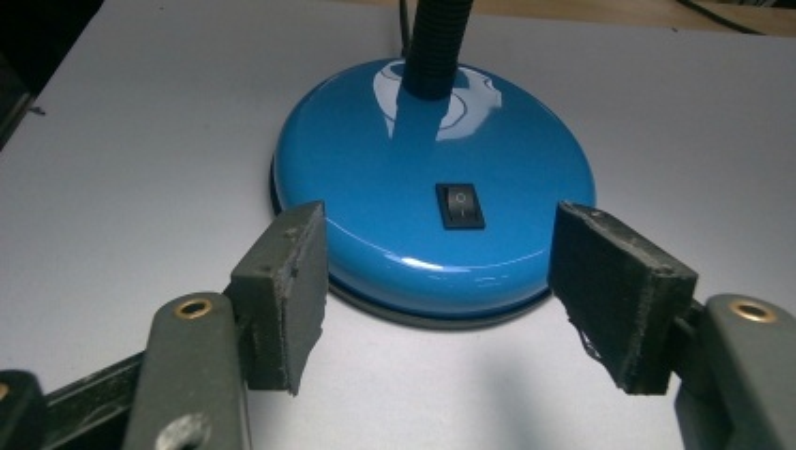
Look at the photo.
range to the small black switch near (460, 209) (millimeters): 151
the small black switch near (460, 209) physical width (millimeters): 15
